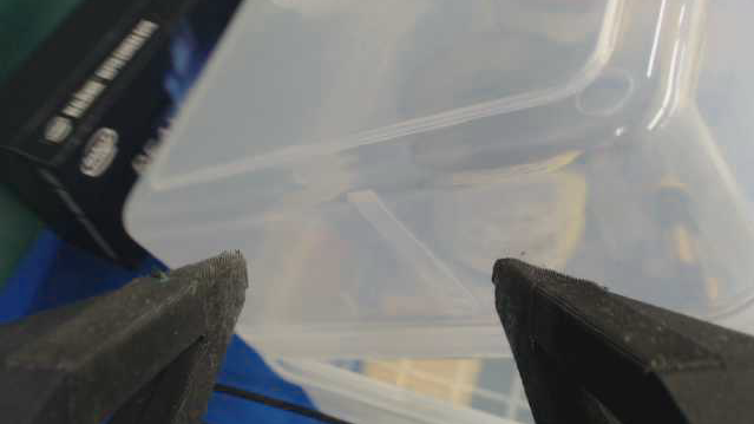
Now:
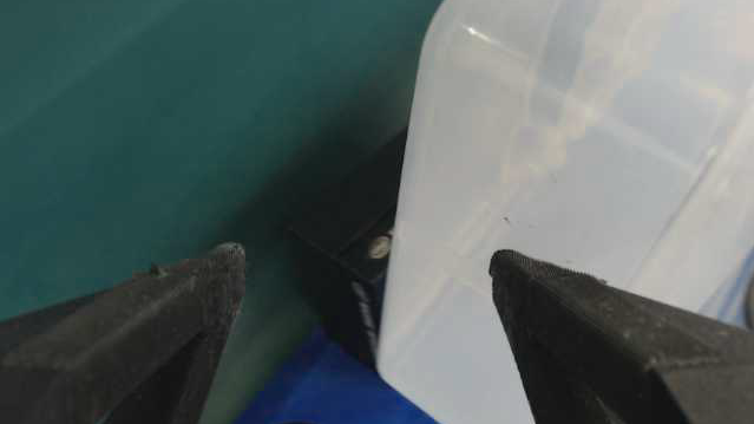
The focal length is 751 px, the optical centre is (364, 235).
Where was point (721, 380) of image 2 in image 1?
on the gripper
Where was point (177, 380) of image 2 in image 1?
on the gripper
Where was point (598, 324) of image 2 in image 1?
on the gripper
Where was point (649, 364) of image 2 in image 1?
on the gripper
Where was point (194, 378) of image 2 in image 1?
on the gripper
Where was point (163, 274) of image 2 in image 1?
on the gripper
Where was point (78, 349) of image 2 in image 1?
on the gripper
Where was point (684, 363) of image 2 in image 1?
on the gripper
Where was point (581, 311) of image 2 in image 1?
on the gripper
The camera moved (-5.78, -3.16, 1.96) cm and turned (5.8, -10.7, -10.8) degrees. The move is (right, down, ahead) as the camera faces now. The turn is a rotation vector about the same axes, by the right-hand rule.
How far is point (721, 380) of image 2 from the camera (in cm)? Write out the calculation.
Match in image 1: it moves with the camera, so can't triangulate
Estimated depth ≈ 9.0 cm
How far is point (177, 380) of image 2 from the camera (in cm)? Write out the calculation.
Match in image 1: it moves with the camera, so can't triangulate
Estimated depth ≈ 13.7 cm
